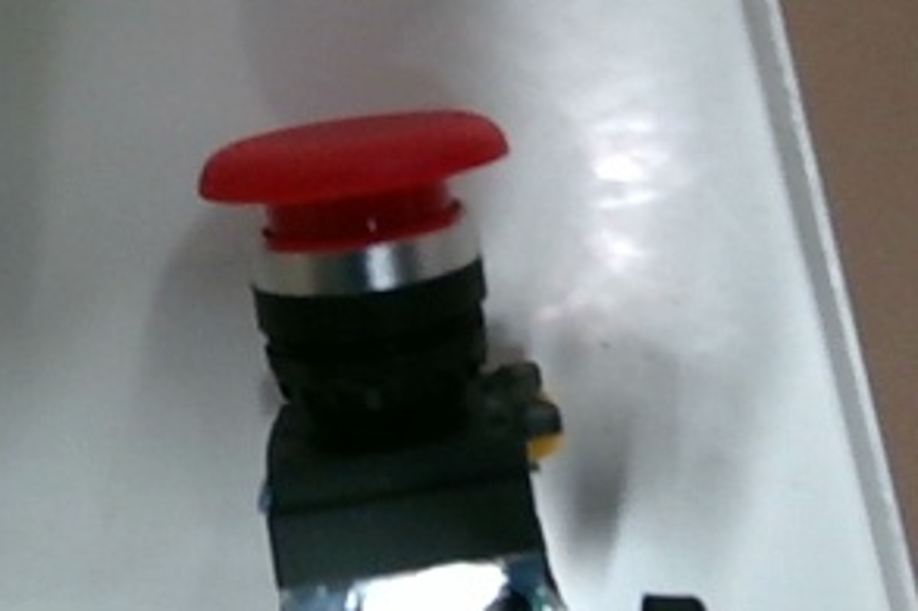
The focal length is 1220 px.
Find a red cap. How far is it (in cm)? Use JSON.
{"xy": [355, 180], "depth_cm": 14.3}
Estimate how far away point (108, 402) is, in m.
0.176
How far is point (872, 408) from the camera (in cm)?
31.6
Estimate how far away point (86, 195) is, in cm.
17.4
